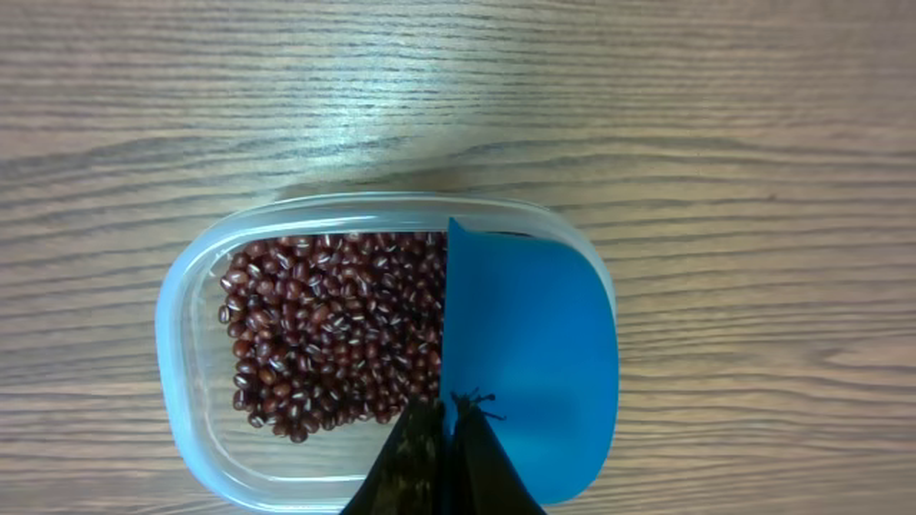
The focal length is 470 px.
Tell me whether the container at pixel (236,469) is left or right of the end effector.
Left
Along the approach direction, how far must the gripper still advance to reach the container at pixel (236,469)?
5.2 centimeters
